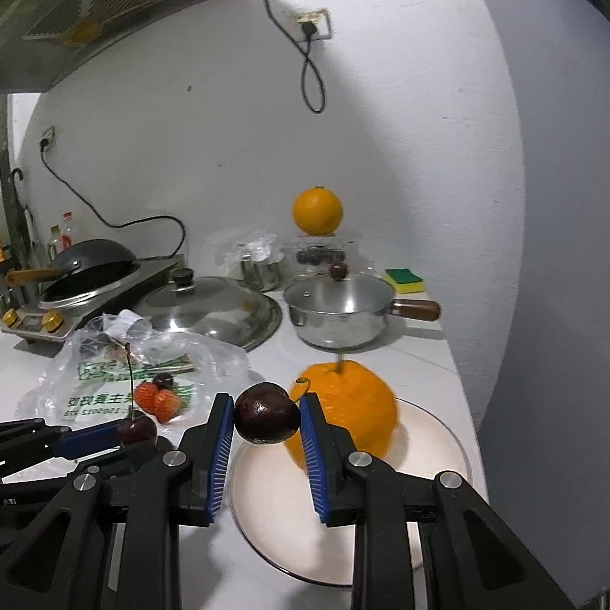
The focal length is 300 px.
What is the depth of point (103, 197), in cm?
81.5
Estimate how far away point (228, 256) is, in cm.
63.2
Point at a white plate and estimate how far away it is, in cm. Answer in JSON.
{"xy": [270, 507], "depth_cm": 19.9}
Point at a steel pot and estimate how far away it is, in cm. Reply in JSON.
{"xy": [339, 315], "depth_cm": 37.2}
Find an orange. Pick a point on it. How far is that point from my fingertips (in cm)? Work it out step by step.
Where the fingertips would meet: pixel (267, 405), depth ~ 12.9 cm
Orange: pixel (318, 210), depth ~ 50.0 cm
Forward = object depth - fingertip depth = 50.0 - 12.9 = 37.1 cm
Right of the fingertips ~ 9.1 cm
Down from the fingertips ~ -23.0 cm
Straight-line distance = sqrt(forward**2 + right**2 + down**2) = sqrt(37.1**2 + 9.1**2 + (-23.0)**2) = 44.6 cm
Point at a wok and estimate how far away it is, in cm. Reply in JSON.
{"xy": [93, 266], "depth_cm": 63.5}
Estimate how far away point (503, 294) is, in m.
0.562
